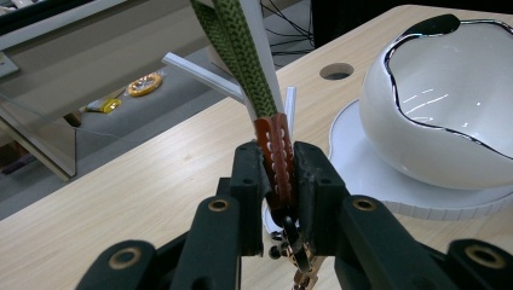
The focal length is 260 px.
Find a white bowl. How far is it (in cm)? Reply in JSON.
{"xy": [437, 96], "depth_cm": 24.0}
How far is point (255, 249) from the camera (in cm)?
8.1
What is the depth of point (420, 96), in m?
0.243
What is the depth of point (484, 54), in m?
0.211
